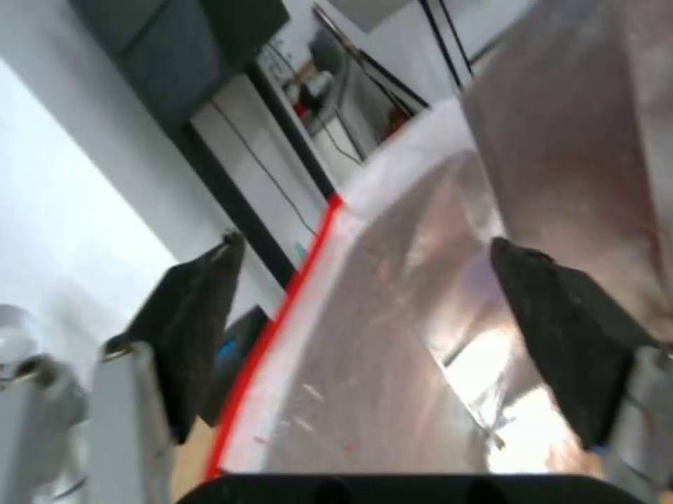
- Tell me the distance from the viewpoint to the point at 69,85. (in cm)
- ~68.0 centimetres
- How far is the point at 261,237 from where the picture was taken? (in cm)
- ~89.5 centimetres
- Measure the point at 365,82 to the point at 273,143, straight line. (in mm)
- ~1530 millimetres
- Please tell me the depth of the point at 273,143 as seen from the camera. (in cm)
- ~127.1 centimetres
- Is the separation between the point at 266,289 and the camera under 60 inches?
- Yes
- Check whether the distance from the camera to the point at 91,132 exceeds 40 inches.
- No
